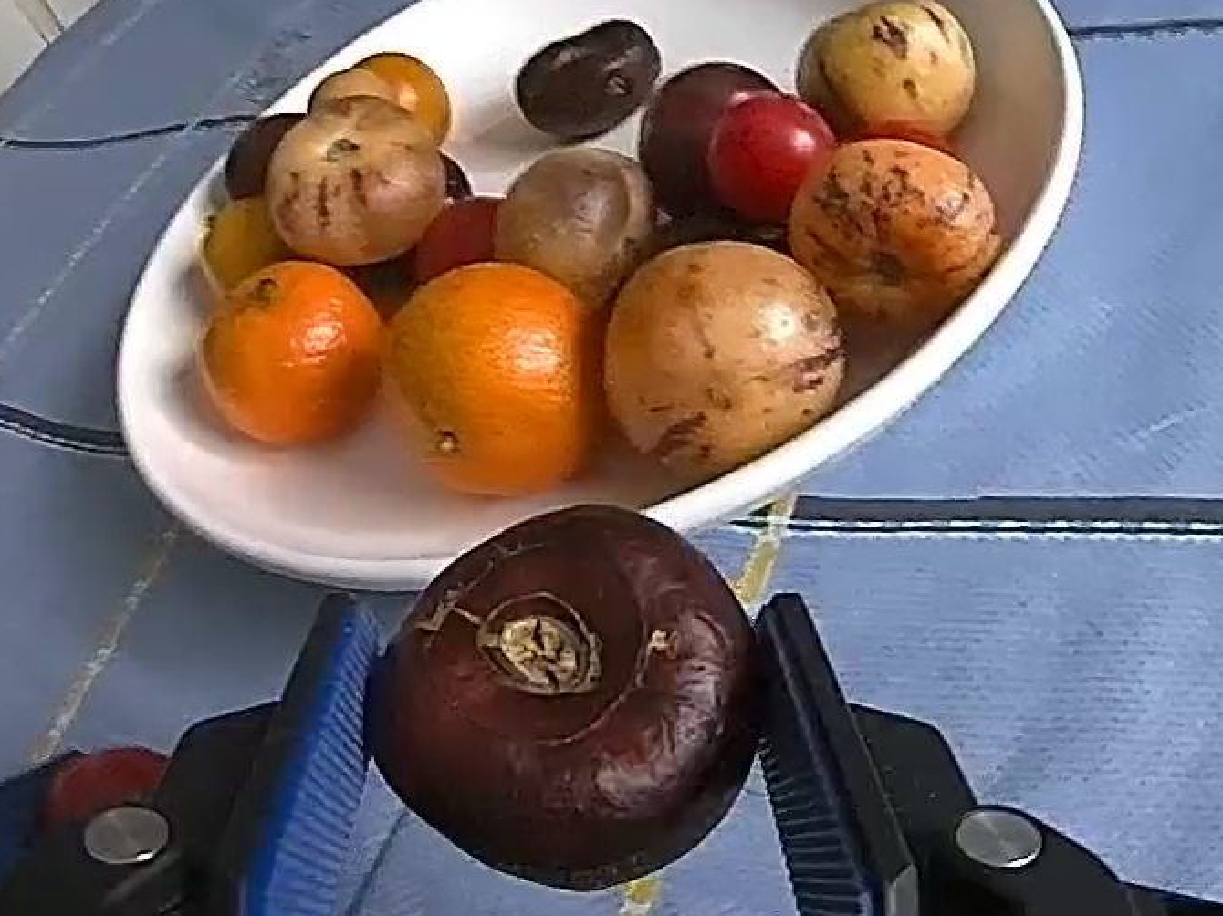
[INFO] width (the dark purple-brown fruit at pixel (564, 707)): 39mm
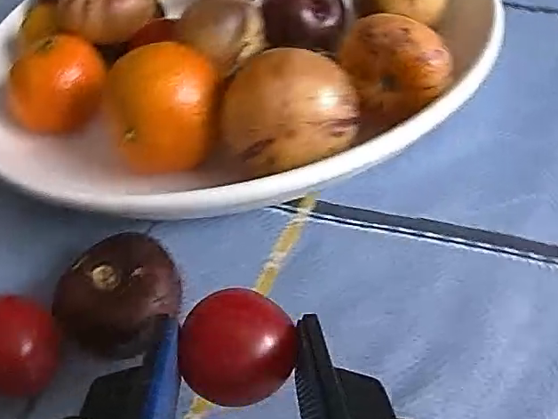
[INFO] width (the red tomato at pixel (237, 339)): 26mm
